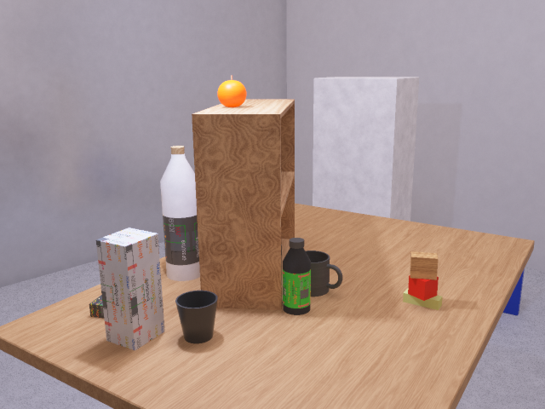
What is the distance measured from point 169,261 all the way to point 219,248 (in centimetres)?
22.3

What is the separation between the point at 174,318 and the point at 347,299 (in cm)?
36.6

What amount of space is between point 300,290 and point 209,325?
200 mm

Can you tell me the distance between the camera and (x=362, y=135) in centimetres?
245.2

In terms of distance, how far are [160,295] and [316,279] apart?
34.0 centimetres

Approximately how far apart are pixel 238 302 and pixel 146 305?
8.35 inches

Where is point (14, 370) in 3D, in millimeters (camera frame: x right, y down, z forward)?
(-1202, 773, 2397)

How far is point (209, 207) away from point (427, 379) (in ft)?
1.65

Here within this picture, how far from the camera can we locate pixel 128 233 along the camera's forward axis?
36.67 inches

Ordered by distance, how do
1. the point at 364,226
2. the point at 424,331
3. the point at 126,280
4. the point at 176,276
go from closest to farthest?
1. the point at 126,280
2. the point at 424,331
3. the point at 176,276
4. the point at 364,226

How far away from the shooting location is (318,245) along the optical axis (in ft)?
4.71

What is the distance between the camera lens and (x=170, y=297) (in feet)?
3.69

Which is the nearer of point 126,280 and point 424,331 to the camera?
point 126,280

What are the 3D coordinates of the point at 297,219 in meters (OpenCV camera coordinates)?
(0.082, 0.049, 1.684)

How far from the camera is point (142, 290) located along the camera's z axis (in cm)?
91.2

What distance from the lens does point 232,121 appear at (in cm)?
96.8

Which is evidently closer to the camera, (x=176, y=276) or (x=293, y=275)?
(x=293, y=275)

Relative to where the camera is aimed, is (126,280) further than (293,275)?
No

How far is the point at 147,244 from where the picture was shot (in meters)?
0.91

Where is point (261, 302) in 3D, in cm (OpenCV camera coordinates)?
(-2.2, 20.3, 106.0)

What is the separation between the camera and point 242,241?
1.03 meters

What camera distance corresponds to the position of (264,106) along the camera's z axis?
115.8 cm

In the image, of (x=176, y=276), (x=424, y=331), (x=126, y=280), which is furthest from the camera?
(x=176, y=276)
